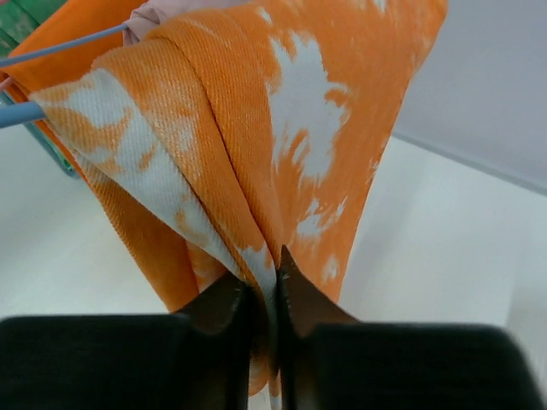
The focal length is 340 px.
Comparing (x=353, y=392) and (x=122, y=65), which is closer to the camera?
(x=353, y=392)

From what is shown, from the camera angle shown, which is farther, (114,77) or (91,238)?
(91,238)

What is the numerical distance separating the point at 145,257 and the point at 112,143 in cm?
4.5

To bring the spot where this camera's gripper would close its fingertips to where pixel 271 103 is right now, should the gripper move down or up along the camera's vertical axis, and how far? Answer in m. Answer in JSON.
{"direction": "up", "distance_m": 0.054}

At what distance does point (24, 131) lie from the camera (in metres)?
0.579

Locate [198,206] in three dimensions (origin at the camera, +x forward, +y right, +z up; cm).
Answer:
(9.2, -2.0, 0.0)

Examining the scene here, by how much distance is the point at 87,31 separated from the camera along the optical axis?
299 millimetres

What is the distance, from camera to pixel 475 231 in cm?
46.1

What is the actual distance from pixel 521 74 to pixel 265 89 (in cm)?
47.5

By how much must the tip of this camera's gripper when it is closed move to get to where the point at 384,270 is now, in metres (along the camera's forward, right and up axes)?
(0.280, 0.146, -0.060)

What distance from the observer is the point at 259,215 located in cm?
10.4

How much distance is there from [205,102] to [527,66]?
19.46 inches

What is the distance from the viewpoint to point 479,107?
1.585ft

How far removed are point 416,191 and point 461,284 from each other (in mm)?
148

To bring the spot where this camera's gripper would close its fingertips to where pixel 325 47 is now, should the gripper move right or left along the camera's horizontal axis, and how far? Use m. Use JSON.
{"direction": "right", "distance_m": 0.024}

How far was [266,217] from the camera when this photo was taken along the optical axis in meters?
0.106

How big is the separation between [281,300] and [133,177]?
51 mm

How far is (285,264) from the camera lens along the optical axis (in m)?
0.120

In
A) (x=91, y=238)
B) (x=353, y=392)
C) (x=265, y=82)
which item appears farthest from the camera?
(x=91, y=238)

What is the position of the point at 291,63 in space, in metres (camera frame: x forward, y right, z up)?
(0.117, 0.006, 0.051)

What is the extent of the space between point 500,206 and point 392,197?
0.511 feet

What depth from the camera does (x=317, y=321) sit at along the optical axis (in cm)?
7.3

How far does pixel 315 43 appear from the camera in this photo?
0.128 meters

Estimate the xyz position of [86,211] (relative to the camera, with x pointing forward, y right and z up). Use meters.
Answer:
(0.485, -0.272, -0.005)

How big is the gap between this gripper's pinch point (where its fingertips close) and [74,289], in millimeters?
375

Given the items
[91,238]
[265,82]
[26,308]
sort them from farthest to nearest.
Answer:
1. [91,238]
2. [26,308]
3. [265,82]
